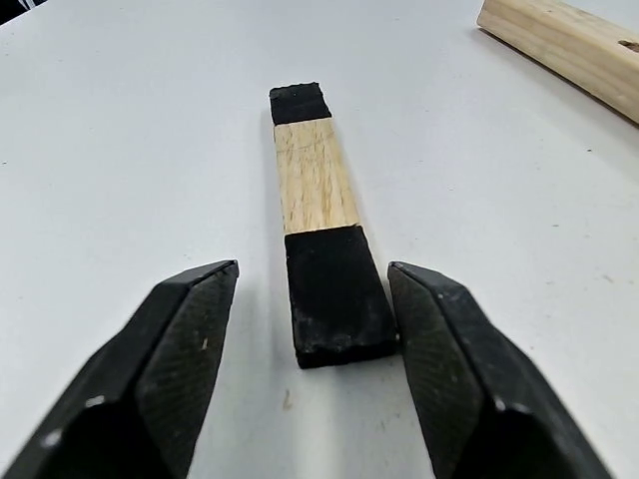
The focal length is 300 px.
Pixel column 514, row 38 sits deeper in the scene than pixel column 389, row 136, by 3 cm.
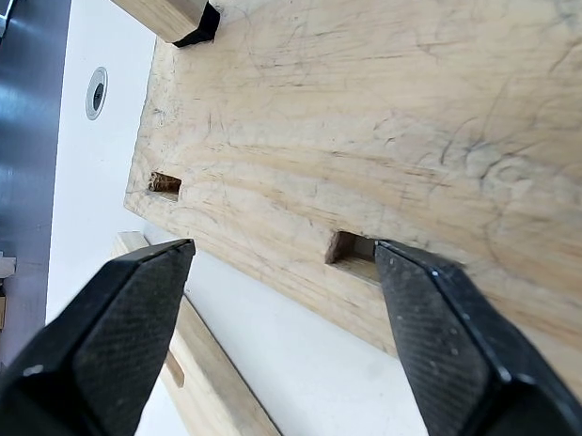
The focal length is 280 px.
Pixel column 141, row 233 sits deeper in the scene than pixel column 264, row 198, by 8 cm.
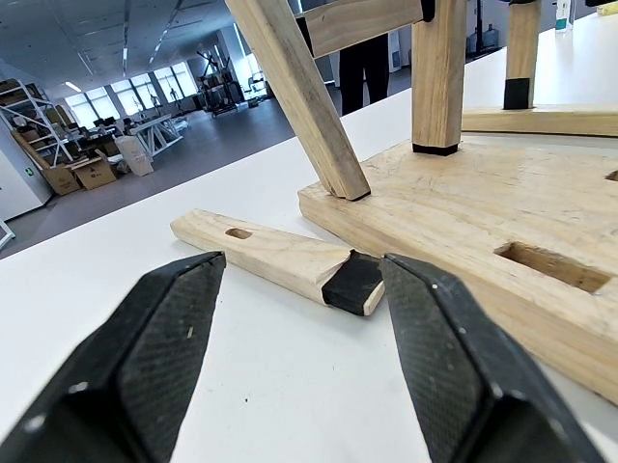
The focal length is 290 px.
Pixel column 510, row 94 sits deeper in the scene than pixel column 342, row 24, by 10 cm.
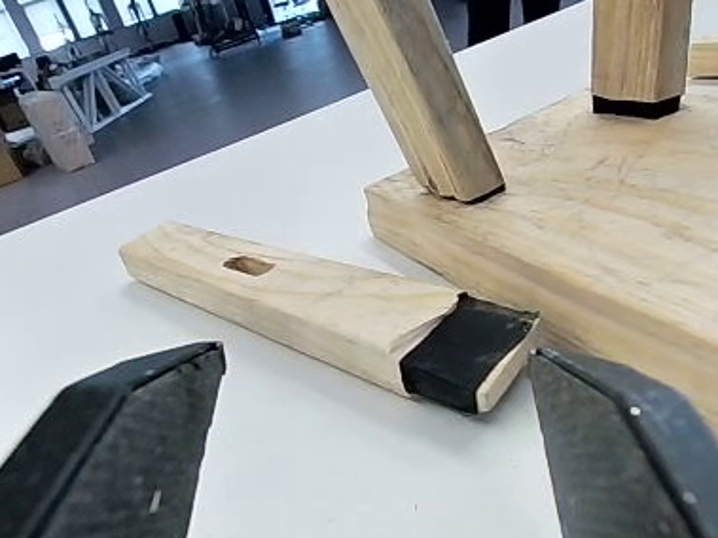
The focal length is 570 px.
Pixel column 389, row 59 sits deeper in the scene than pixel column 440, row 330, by 4 cm.
